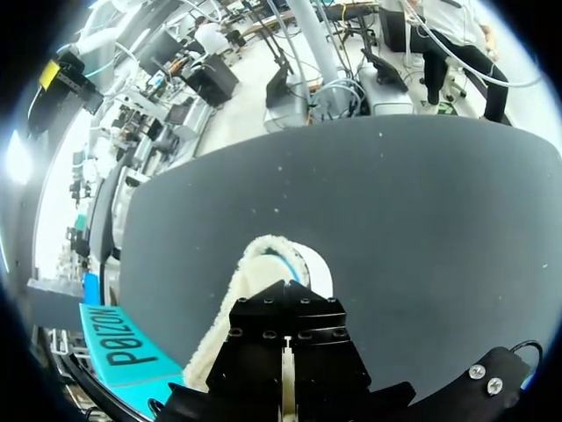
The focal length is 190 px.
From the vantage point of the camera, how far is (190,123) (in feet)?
4.889

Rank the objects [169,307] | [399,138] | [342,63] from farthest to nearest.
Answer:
[342,63] → [169,307] → [399,138]

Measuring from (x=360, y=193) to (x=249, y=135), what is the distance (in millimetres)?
1392

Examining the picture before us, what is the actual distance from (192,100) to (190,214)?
1.943 meters

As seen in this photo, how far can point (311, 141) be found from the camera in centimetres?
21.1

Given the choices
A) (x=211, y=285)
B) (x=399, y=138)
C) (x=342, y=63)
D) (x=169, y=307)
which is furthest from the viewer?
(x=342, y=63)

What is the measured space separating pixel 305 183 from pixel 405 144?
0.122m

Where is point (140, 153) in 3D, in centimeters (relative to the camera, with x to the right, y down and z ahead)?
(-233.7, -100.1, 215.6)

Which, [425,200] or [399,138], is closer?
[425,200]

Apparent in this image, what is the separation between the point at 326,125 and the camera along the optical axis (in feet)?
0.687

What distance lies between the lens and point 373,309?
13.6 centimetres

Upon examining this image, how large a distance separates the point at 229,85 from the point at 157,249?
2.158 metres

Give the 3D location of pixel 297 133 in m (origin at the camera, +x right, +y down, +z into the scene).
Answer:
(0.014, -0.107, 0.224)

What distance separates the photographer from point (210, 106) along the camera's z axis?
5.573ft

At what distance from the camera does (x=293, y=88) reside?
0.890 m

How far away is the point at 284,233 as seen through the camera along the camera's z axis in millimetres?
191

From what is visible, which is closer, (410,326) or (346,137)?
(410,326)

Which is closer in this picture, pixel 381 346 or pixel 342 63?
pixel 381 346

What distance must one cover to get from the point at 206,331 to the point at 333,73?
106.7cm

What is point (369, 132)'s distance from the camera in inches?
7.19

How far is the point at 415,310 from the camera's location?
118mm

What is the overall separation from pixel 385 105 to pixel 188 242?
0.914m

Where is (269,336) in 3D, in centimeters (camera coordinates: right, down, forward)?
(-0.7, 5.0, 6.6)
